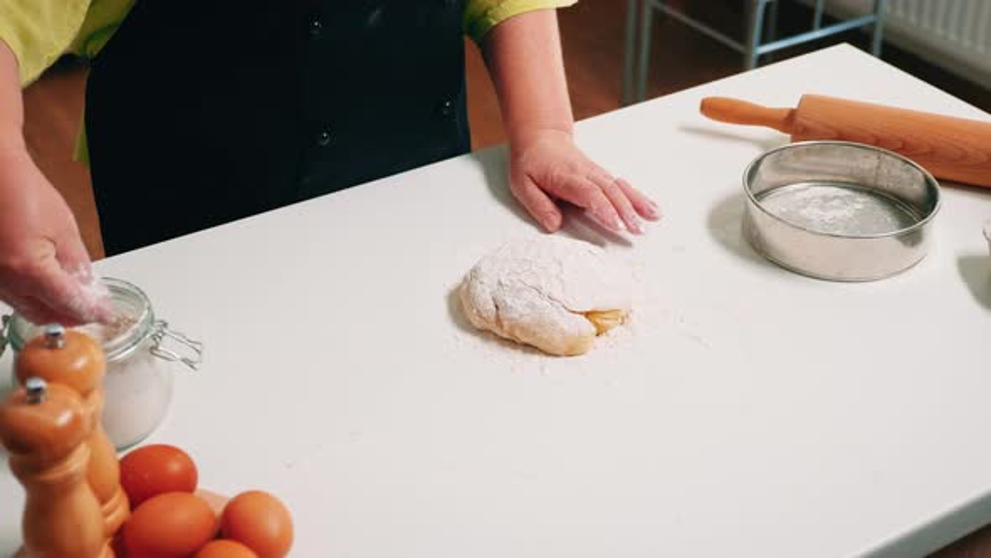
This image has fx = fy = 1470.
How wide is the wooden pepper grinder at pixel (88,384), for grasping purposes, in centimeters? Number only. 7
Can u tell how long the ball of dough at pixel (548,293) is
I need it in centimeters. Number only. 18
Quick one: the wooden pepper grinder at pixel (88,384) or the ball of dough at pixel (548,293), which is farther out from the camera? ball of dough
